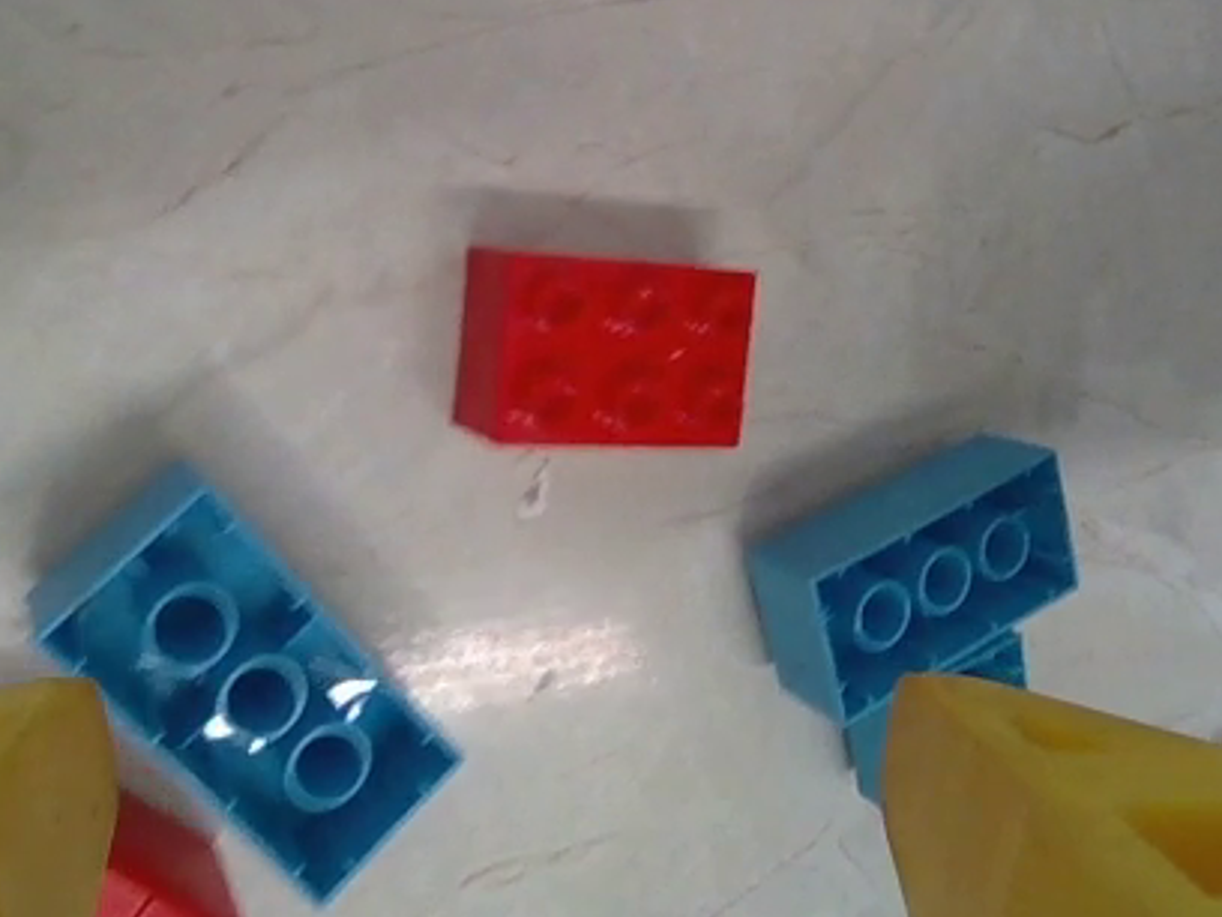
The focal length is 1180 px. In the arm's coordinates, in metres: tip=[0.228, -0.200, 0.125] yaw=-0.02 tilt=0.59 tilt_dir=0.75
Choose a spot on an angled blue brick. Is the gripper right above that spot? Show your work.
Angled blue brick: pixel (247, 678)
Going straight down, the gripper lands at: (234, 512)
Offset right in the picture: about 0.003 m
Offset up in the picture: about -0.026 m
Picture right, in the arm's axes = (cos(yaw), sin(yaw)) = (cos(-0.02), sin(-0.02)) = (1.000, -0.020)
Picture up, in the arm's axes = (-sin(yaw), cos(yaw)) = (0.020, 1.000)
Move = offset right * picture right + offset up * picture up = 0.003 * (1.000, -0.020) + (-0.026) * (0.020, 1.000) = (0.002, -0.026) m
Goal = tip + move = (0.228, -0.200) + (0.002, -0.026) = (0.230, -0.226) m
Length of the move = sqrt(0.002^2 + (-0.026)^2) = 0.026 m
Lined up (within 0.02 m)? 0.026 >= 0.02, so no
